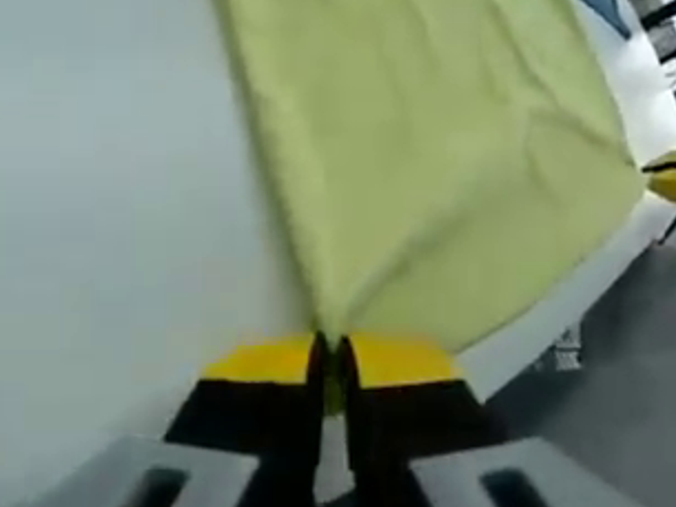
Prompt: Taking depth into account, what's the distance between point (431, 253) and point (444, 277) in cm? Reply in plain English.
Response: Point (444, 277) lies at a distance from point (431, 253) of about 1.1 cm.

Prompt: Taking depth into account, what's the distance between point (218, 235) and point (477, 149) in cm? Reply in plain English.
Response: Point (477, 149) lies at a distance from point (218, 235) of about 13.3 cm.

Prompt: Taking depth into account, what's the distance between point (94, 302) and point (586, 284) in cm? Reply in plain English.
Response: Point (586, 284) lies at a distance from point (94, 302) of about 25.4 cm.

Prompt: Which of point (431, 253) or point (586, 284) is the shorter distance from the camera? Reply in plain English.
Response: Of point (586, 284) and point (431, 253), the one nearer the lens is point (431, 253).

Prompt: From where the camera is, is point (94, 302) the more distant one compared to point (477, 149)? Answer yes or no.
Response: No

Prompt: Let me know the depth of point (444, 277). Use cm. Reply in plain English.
Response: The z-distance from the camera to point (444, 277) is 17.6 cm.

Prompt: Farther one, point (218, 235) or point (528, 178)? Reply in plain English.
Response: When point (218, 235) and point (528, 178) are compared by camera distance, the farther is point (528, 178).

